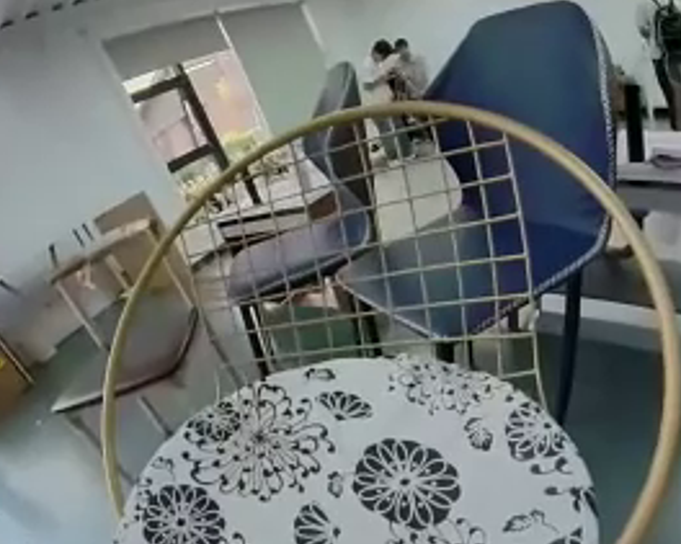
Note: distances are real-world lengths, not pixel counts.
What's the as-the-crow-flies distance from point (19, 532) to point (419, 277)? Tell me briefly.
Straight-line distance, point (19, 532) to point (419, 277): 68.6 in.

How much distance separates the camera from point (70, 150)? Tell me briefly.
Point (70, 150) sits 114.8 in from the camera.

Which sits further from the lens, the cushion located at (377, 488) or point (19, 532)? Answer in a sentence.
For point (19, 532) versus the cushion located at (377, 488), the deeper object is point (19, 532).

In terms of distance to the camera, which is greater: point (419, 277) or point (130, 418)? Answer in a sentence.
Comparing how far point (419, 277) and point (130, 418) are from the camera, the farther is point (130, 418).

